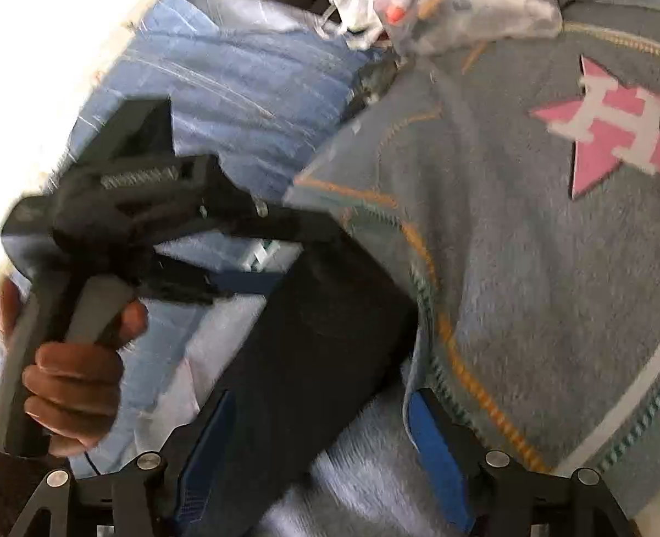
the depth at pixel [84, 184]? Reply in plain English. The range from the camera to pixel [84, 184] is 11.1 centimeters.
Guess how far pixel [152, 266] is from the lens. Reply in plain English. The camera depth at pixel [152, 266] is 17.8 centimeters.
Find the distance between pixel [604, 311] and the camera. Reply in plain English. Pixel [604, 311] lies at roughly 7.7 centimeters from the camera.
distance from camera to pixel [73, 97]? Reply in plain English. The z-distance from the camera to pixel [73, 97] is 61.3 centimeters.
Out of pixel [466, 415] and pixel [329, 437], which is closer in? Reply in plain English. Of the two, pixel [466, 415] and pixel [329, 437], the one nearest the camera is pixel [466, 415].
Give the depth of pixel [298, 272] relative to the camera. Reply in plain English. Measured from the camera, pixel [298, 272] is 19.6 centimeters away.
